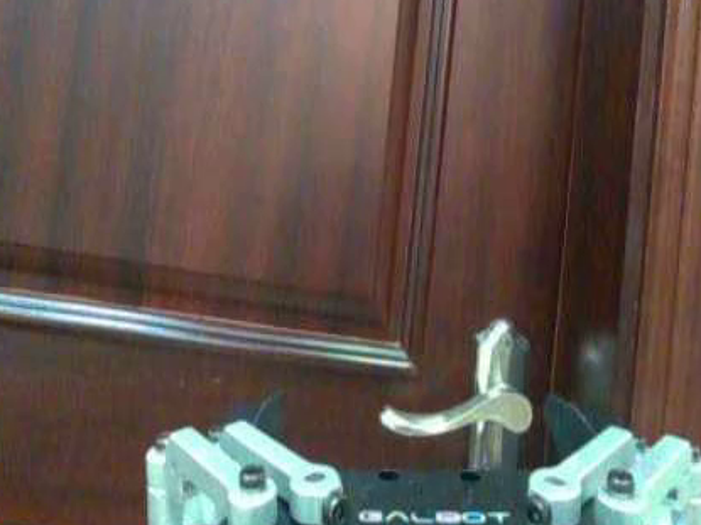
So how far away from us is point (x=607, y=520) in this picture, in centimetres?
12.0
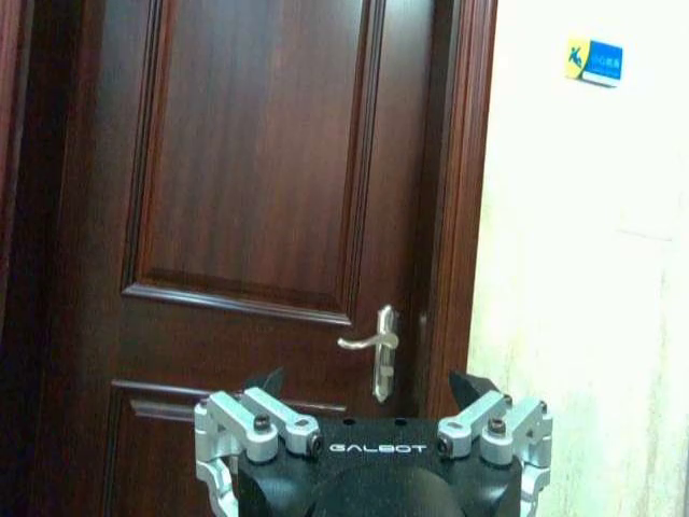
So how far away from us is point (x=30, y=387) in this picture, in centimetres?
60.3
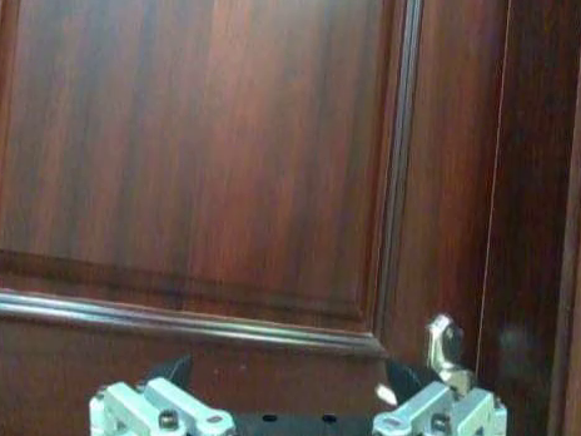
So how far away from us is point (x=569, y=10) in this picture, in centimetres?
43.2
